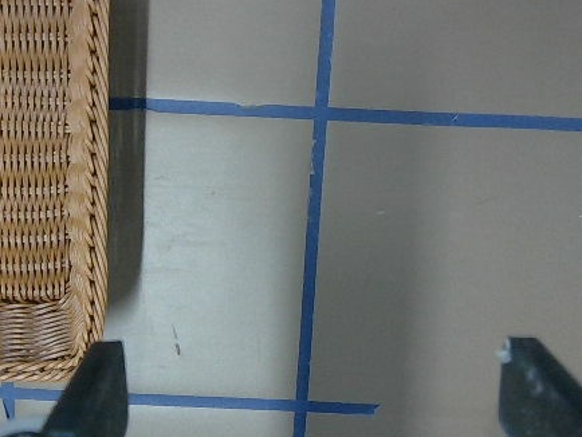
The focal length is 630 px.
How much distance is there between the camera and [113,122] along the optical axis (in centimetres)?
46.5

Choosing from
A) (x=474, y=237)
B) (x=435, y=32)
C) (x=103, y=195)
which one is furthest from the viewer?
(x=474, y=237)

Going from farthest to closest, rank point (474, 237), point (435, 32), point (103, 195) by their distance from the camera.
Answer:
1. point (474, 237)
2. point (435, 32)
3. point (103, 195)

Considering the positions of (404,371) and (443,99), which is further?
(404,371)

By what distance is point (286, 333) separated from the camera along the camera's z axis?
19.83 inches

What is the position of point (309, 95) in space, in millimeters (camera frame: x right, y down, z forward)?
(13, -91, 466)

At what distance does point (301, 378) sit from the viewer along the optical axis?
51.2cm

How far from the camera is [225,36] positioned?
45.5cm

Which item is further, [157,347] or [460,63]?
[157,347]

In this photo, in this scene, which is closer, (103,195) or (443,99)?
(103,195)

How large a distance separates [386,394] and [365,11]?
11.88 inches

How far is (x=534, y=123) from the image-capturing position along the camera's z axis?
1.562ft

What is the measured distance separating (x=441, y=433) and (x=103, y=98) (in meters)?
0.376

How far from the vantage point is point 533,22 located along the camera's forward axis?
18.13 inches

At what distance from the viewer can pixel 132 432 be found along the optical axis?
51.7 centimetres

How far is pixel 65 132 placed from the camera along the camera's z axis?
18.01 inches

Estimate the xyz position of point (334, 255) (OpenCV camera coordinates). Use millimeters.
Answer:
(34, 29, 492)

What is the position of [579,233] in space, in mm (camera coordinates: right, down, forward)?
(223, 12, 495)

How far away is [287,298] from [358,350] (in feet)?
0.237

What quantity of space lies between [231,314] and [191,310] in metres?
0.032

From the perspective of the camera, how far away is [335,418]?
521mm

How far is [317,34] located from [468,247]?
0.201 meters

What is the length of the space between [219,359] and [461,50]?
0.303 metres
